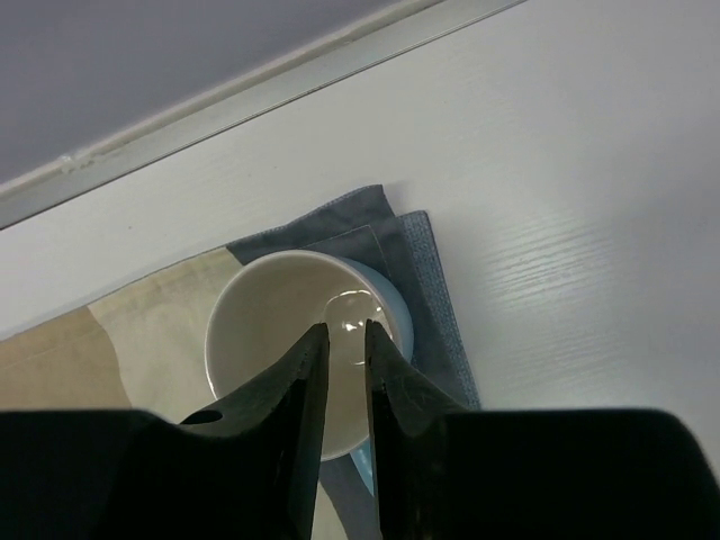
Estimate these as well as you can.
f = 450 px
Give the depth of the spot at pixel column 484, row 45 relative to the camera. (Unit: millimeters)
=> 262
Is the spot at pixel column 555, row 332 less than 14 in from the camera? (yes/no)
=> yes
